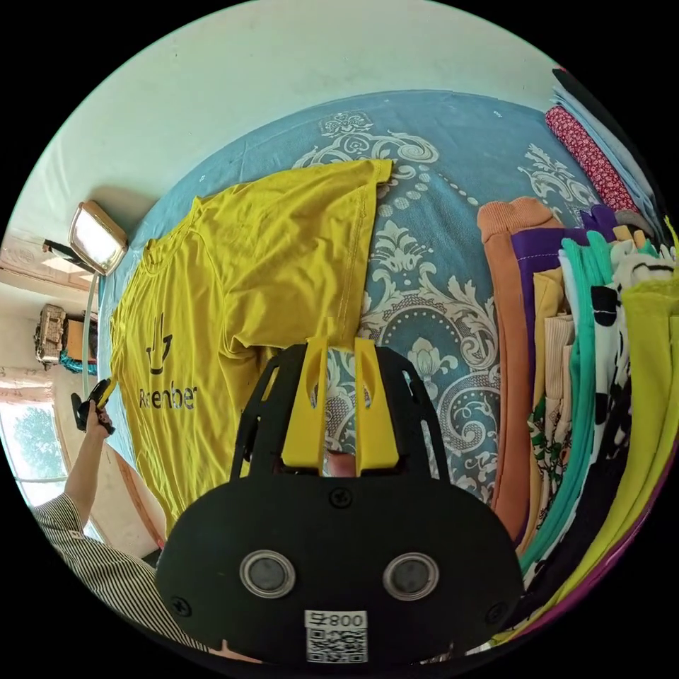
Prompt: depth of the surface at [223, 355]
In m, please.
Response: Around 0.250 m.

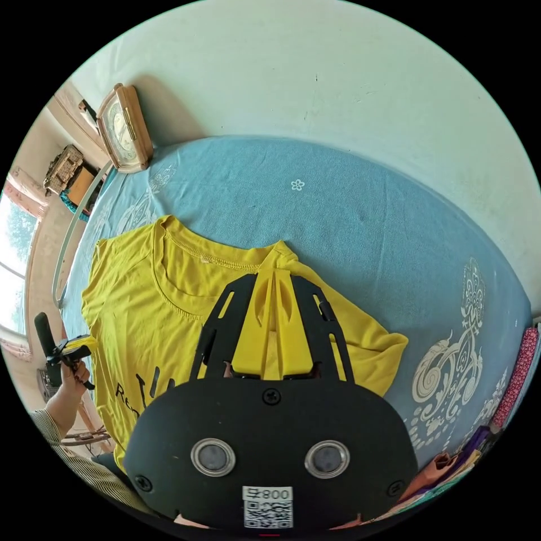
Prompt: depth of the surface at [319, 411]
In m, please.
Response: Around 0.040 m.

